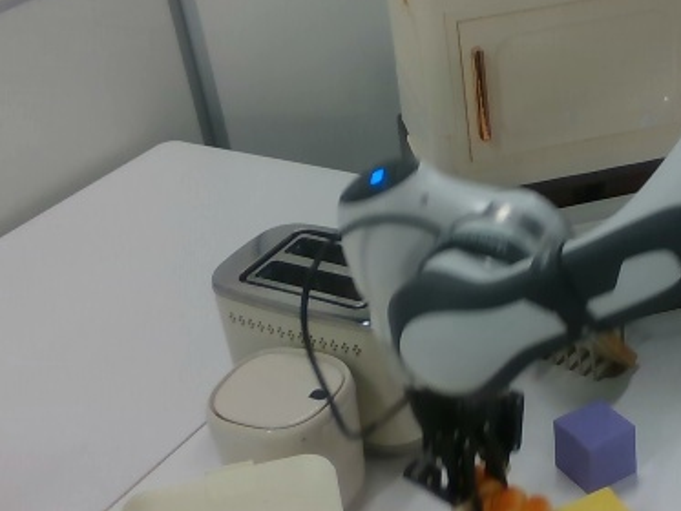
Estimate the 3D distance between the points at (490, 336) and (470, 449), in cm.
25.8
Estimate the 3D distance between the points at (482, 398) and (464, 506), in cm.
12.8
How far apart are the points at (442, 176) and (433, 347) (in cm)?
14.9
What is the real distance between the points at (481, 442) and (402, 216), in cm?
25.7
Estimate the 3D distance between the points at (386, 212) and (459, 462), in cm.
26.3
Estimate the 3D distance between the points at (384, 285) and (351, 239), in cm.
4.3
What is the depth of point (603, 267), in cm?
68.0
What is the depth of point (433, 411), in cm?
91.9
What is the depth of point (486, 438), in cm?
97.8
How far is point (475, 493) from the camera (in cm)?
98.7
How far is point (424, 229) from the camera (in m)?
0.825
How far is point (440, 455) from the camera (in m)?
0.946
